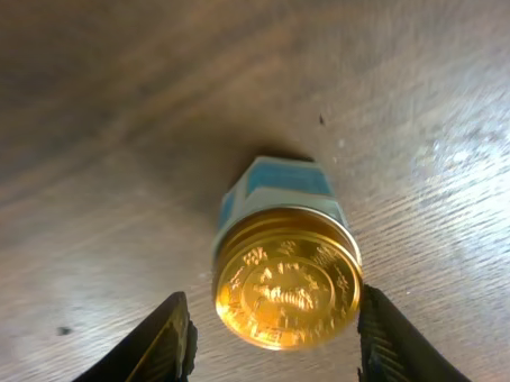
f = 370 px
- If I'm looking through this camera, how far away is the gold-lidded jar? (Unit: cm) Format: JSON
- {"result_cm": 8.4}
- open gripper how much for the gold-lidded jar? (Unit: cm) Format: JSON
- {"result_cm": 3.5}
